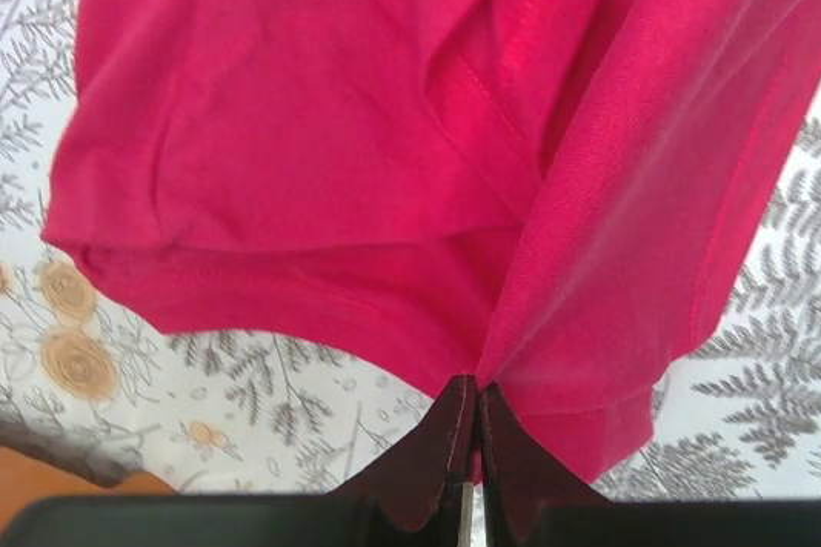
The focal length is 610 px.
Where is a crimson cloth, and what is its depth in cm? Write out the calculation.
Pixel: (438, 162)
Edge pixels: (49, 211), (761, 211)
Apparent size = 761 - 49 = 712 px
Actual size: about 25.9 cm
Depth = focal length * actual size / apparent size = 610 * 25.9 / 712 = 22.2 cm
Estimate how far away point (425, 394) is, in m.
0.253
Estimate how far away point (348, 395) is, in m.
0.271
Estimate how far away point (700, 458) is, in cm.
25.9
